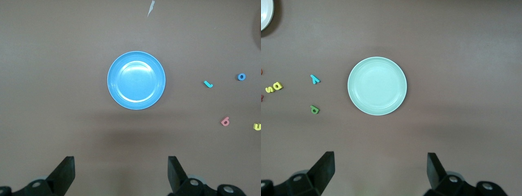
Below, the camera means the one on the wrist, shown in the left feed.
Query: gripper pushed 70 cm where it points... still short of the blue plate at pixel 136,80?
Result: no
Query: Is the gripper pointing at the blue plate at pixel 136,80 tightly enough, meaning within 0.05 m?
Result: no
